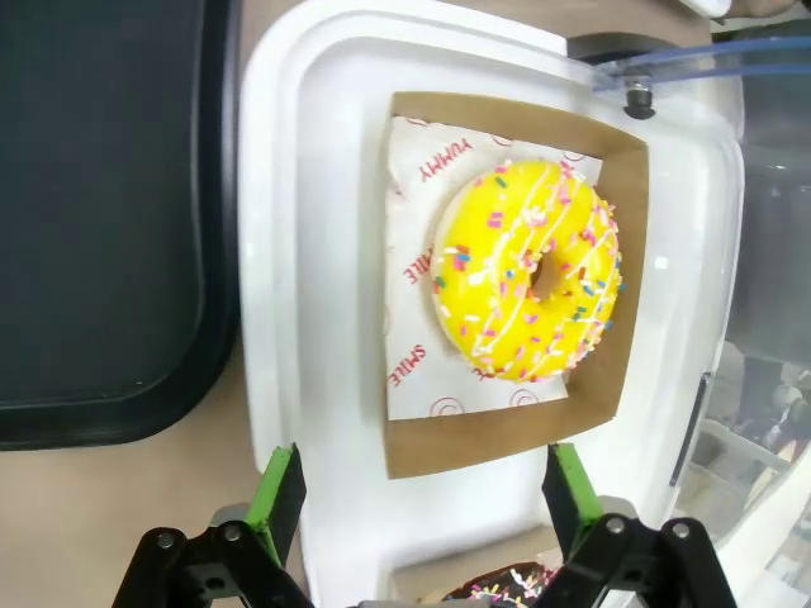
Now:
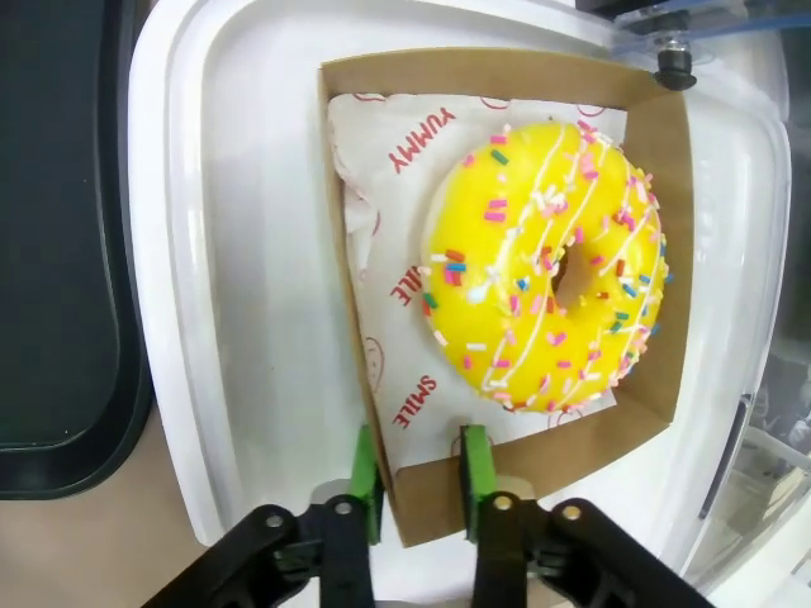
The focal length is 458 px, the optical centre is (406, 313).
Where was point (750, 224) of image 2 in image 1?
[707, 227]
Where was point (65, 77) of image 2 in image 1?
[167, 78]
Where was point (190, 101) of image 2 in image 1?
[290, 111]
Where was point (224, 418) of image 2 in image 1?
[296, 355]
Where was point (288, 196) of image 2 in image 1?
[349, 188]
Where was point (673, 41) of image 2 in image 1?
[638, 84]
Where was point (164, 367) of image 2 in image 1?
[255, 311]
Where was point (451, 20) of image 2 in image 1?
[474, 62]
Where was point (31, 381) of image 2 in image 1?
[113, 331]
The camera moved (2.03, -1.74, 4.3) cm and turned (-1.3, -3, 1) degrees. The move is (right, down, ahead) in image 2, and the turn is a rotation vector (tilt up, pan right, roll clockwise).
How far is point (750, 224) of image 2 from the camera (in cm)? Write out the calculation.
In image 1: (707, 227)
Lens distortion: too large to triangulate
Estimated depth ≈ 20.9 cm
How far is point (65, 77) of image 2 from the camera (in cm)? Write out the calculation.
In image 1: (167, 78)
Lens distortion: too large to triangulate
Estimated depth ≈ 9.6 cm
